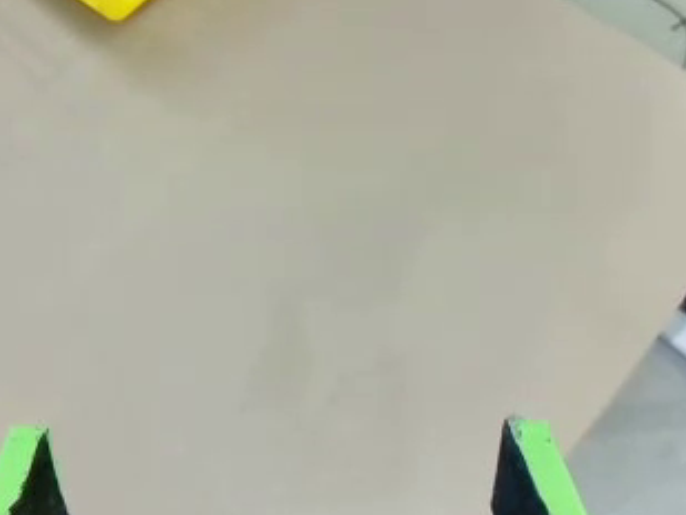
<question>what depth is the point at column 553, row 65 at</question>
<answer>That's 55.8cm.</answer>
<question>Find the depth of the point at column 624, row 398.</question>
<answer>Estimated at 134.7cm.</answer>
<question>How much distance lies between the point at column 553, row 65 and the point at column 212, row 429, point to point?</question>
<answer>Just about 34.3cm.</answer>
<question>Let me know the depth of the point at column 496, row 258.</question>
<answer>About 50.6cm from the camera.</answer>
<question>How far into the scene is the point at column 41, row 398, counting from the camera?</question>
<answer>Around 49.7cm.</answer>
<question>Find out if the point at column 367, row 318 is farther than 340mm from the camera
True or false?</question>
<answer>True</answer>
